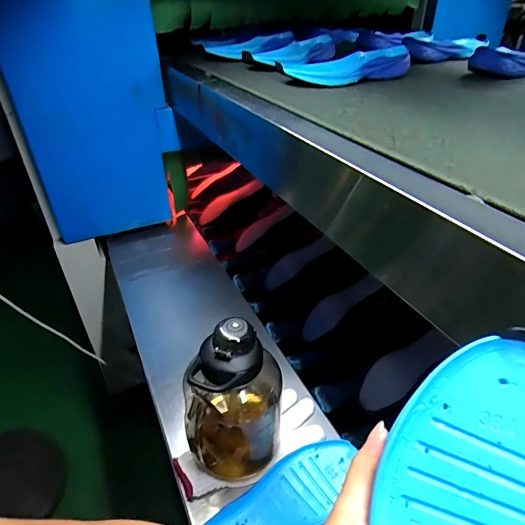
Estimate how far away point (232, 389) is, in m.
0.458
